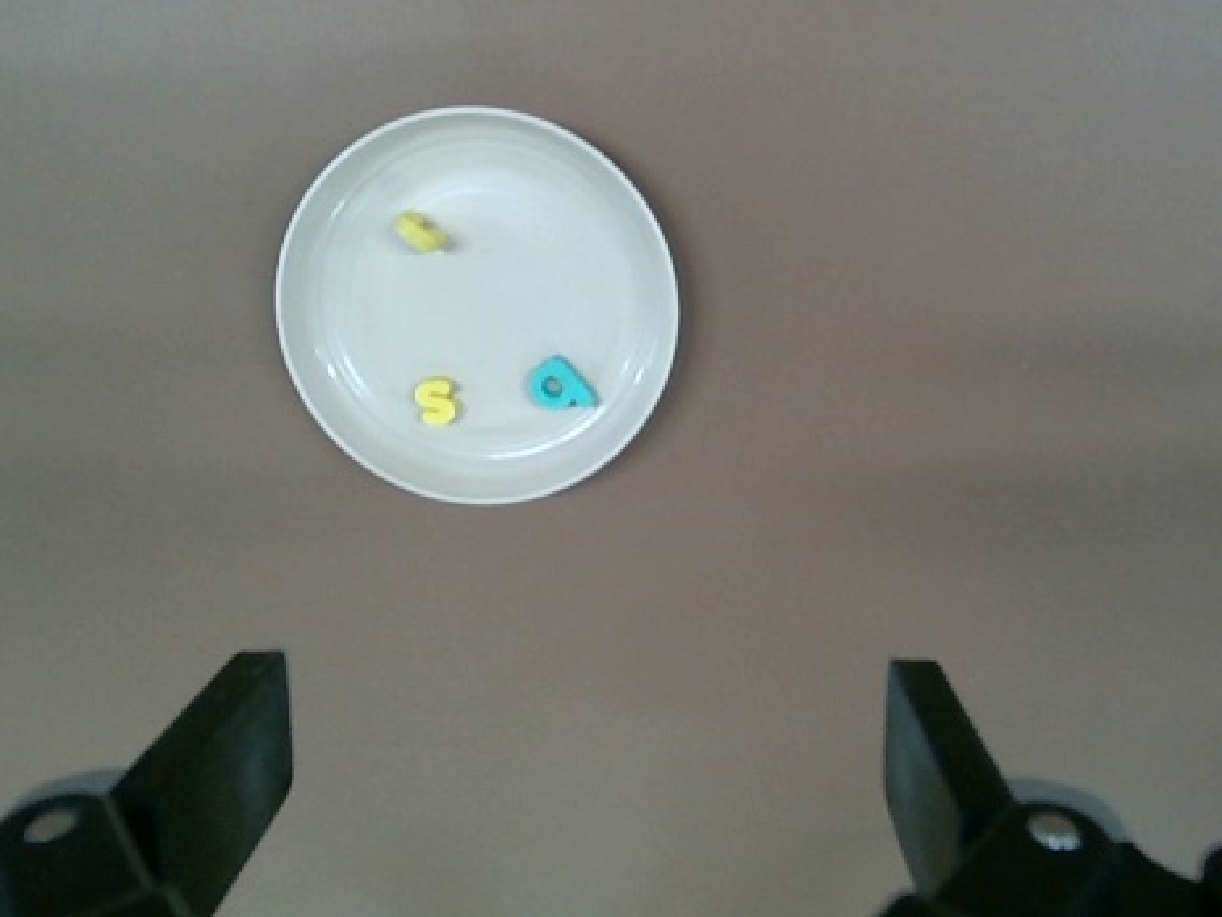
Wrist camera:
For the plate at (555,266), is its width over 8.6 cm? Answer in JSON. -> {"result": true}
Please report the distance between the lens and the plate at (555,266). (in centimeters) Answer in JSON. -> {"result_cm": 51.3}
